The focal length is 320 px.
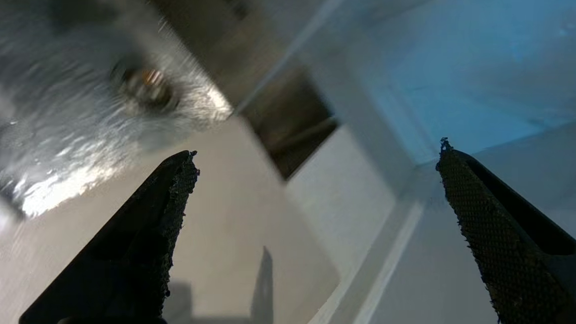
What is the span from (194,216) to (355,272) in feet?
0.740

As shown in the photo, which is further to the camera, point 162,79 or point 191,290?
point 162,79

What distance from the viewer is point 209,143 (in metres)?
0.367

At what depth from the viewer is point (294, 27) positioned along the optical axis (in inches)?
20.58

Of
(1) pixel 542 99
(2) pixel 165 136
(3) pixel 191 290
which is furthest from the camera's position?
(2) pixel 165 136

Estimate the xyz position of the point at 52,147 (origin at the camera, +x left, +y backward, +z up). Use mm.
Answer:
(336, -460, 20)

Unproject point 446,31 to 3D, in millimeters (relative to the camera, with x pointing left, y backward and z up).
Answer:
(-224, -461, 184)

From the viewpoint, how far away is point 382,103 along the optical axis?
1.883 ft

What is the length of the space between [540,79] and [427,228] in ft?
0.800

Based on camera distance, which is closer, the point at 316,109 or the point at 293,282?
the point at 293,282

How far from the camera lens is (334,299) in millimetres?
394

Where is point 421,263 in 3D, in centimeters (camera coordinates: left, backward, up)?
(-15.9, -38.3, -12.2)

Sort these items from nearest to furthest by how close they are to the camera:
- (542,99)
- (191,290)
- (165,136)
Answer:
(191,290) < (542,99) < (165,136)

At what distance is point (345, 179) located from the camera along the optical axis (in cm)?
48.0

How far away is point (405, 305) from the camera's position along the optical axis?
0.343 metres

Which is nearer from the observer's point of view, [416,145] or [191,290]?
[191,290]

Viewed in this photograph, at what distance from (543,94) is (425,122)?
163 mm

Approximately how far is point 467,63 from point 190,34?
0.467 meters

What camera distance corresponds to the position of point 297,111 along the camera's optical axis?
1.863ft

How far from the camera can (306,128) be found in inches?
22.60

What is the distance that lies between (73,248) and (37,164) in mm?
249

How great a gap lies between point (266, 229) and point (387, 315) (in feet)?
0.530

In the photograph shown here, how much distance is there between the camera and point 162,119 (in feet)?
1.864
